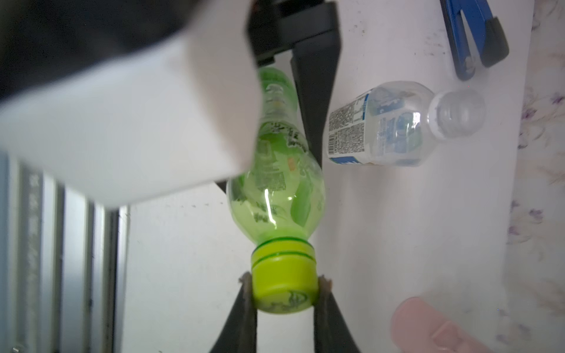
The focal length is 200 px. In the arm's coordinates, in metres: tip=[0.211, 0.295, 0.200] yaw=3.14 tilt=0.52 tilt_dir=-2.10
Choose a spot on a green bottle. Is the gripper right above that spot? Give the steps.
Green bottle: at (275, 195)
Where the gripper would land: (285, 288)
Gap right in the picture ≈ -0.005 m
Gap up in the picture ≈ 0.042 m
Picture right, in the arm's axes = (cos(yaw), sin(yaw)) = (cos(3.14), sin(3.14)) = (-1.000, 0.002)
Picture up, in the arm's axes = (-sin(yaw), cos(yaw)) = (-0.002, -1.000)
Move = gap right × picture right + gap up × picture up = -0.005 × (-1.000, 0.002) + 0.042 × (-0.002, -1.000) = (0.005, -0.042) m
New position = tip + move = (0.211, 0.295) + (0.005, -0.042) = (0.216, 0.253) m
Distance to move = √(0.005² + (-0.042)²) = 0.042 m
Lined up (within 0.02 m)? 0.042 ≥ 0.02, so no
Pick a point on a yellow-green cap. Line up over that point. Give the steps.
Yellow-green cap: at (283, 259)
Where the gripper would land: (285, 288)
Gap right in the picture ≈ -0.004 m
Gap up in the picture ≈ 0.018 m
Picture right, in the arm's axes = (cos(yaw), sin(yaw)) = (cos(3.14), sin(3.14)) = (-1.000, 0.002)
Picture up, in the arm's axes = (-sin(yaw), cos(yaw)) = (-0.002, -1.000)
Move = gap right × picture right + gap up × picture up = -0.004 × (-1.000, 0.002) + 0.018 × (-0.002, -1.000) = (0.004, -0.018) m
New position = tip + move = (0.211, 0.295) + (0.004, -0.018) = (0.215, 0.277) m
Distance to move = √(0.004² + (-0.018)²) = 0.018 m
Lined up before moving (within 0.02 m)? 0.018 < 0.02, so yes
